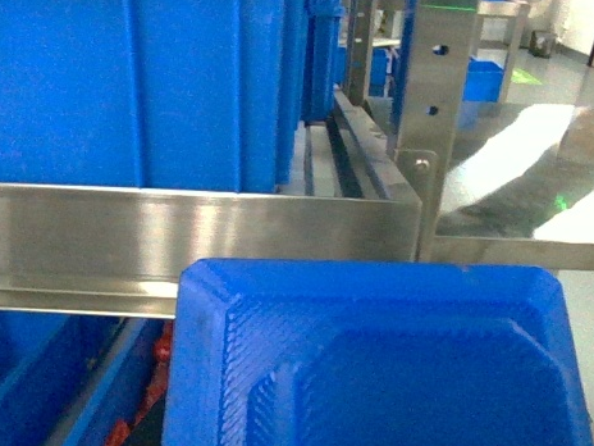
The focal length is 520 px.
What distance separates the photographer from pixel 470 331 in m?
0.068

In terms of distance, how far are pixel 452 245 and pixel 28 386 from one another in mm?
674

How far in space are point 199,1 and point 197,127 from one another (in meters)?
0.073

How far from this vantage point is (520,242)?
596mm

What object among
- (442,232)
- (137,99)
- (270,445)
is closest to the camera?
(270,445)

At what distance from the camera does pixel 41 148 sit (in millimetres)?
342

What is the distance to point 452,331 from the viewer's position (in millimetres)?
68

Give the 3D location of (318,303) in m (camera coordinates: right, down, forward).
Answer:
(0.003, 0.011, 0.071)

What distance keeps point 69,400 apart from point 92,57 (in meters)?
0.801

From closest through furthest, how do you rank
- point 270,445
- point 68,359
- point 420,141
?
point 270,445 < point 420,141 < point 68,359

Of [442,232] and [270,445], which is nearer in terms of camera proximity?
[270,445]

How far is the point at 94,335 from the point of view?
105.0 cm

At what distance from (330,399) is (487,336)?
2.2 cm

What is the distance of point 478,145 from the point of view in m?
0.883

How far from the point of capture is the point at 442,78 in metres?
0.440

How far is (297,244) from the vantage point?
1.166 feet

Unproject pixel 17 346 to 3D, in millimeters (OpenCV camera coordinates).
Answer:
(-562, 250, 1025)

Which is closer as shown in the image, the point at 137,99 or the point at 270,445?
the point at 270,445

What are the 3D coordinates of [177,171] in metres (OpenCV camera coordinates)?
(-0.080, -0.034, 0.347)

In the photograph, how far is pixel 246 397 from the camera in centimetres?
6.6

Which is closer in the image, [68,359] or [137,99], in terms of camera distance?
[137,99]

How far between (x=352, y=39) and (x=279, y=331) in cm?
101.6

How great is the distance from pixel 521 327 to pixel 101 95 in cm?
31.5
